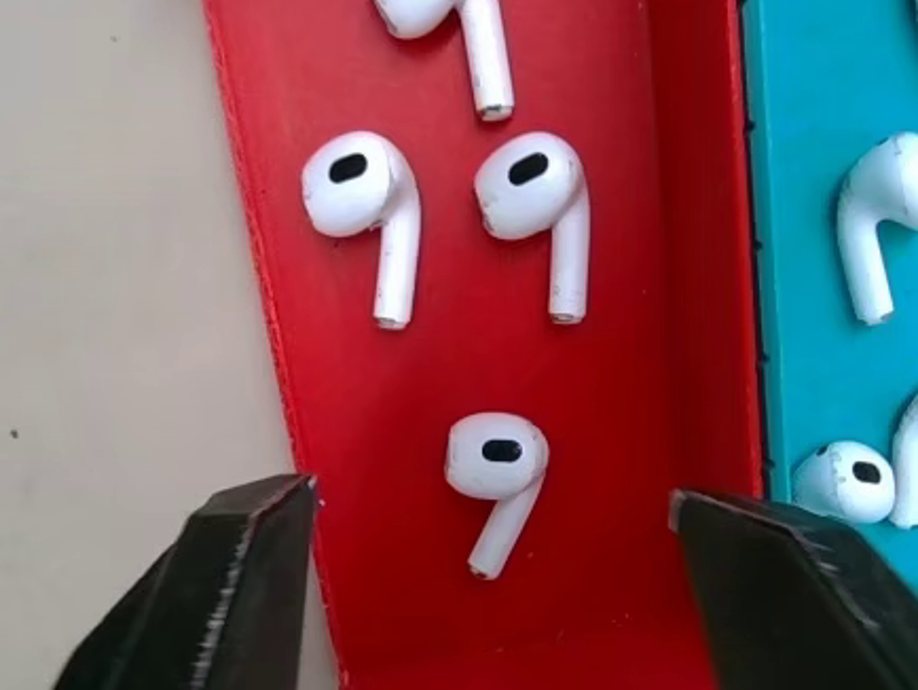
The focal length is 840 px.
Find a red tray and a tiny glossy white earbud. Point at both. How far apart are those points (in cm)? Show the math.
Red tray: at (578, 648), depth: about 15.2 cm
Tiny glossy white earbud: at (498, 449), depth: about 13.8 cm
Offset in the image plane: about 3.9 cm
Depth offset = 15.2 - 13.8 = 1.4 cm
Straight-line distance = sqrt(offset in the image plane^2 + depth offset^2) = sqrt(3.9^2 + 1.4^2) = 4.1 cm
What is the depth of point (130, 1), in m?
0.133
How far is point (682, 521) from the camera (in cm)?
11.7
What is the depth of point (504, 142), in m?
0.137
